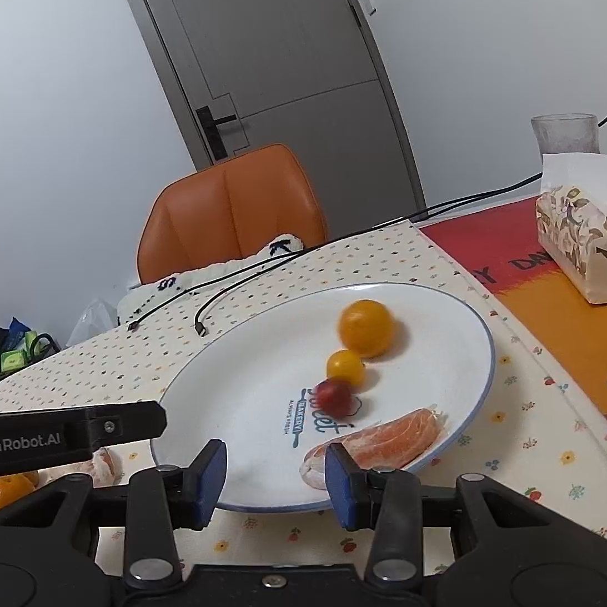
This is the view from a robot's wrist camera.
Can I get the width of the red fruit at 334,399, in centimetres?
Roughly 2.3 centimetres.
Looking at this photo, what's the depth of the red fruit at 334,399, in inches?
I'd say 9.3 inches.
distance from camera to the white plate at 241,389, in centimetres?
That's 30.0 centimetres.
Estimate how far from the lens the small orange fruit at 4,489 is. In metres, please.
Roughly 0.252 metres.
